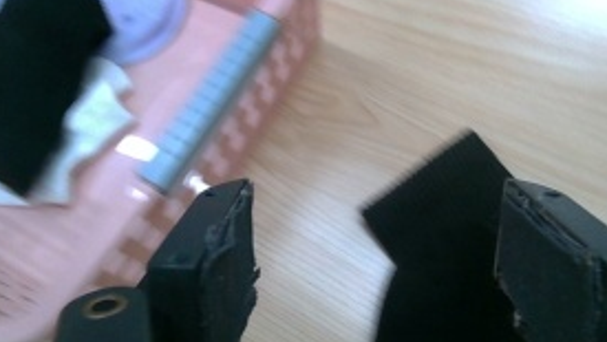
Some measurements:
Q1. Work out how far the black cloth @ (x=442, y=287) is from the spot at pixel (x=586, y=111).
A1. approx 12.5 cm

Q2. Work out how far the spot at pixel (x=76, y=223) is from the spot at pixel (x=215, y=5).
A2. approx 15.1 cm

Q3. Work out how far the spot at pixel (x=376, y=173) is from the spot at pixel (x=360, y=270).
A3. approx 5.1 cm

Q4. Work out how far the spot at pixel (x=43, y=151) is from the spot at pixel (x=177, y=199).
A4. approx 9.7 cm

Q5. What's the range from the camera to the black cloth @ (x=442, y=287)?
A5. Around 21.6 cm.

Q6. Estimate depth: the spot at pixel (x=43, y=151).
A6. Depth: 25.6 cm.

Q7. Can you tell how far the spot at pixel (x=376, y=173) is from the camera?
A7. The depth is 24.6 cm.

